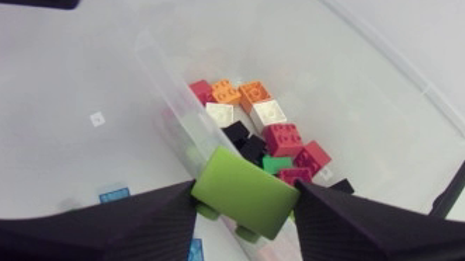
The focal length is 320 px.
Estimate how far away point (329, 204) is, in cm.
7.3
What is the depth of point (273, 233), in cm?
9.7
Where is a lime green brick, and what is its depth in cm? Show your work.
Position in the image: (246, 191)
Edges: (201, 171), (283, 224)
Size in the image = √((283 − 201)² + (224 − 171)²) = 98 px
Physical size ≈ 3.2 cm
Distance = focal length × physical size / size in the image = 320 × 3.2 / 98 = 10.4 cm
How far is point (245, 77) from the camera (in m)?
0.422
